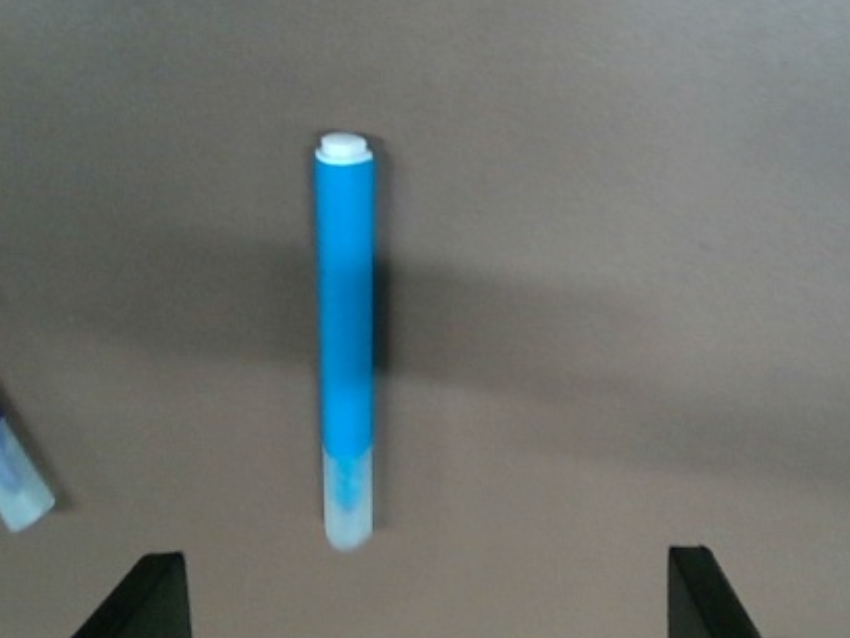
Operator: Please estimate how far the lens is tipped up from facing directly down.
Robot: Around 27°
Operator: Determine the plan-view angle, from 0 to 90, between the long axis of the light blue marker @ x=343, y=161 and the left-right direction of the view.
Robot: Around 88°
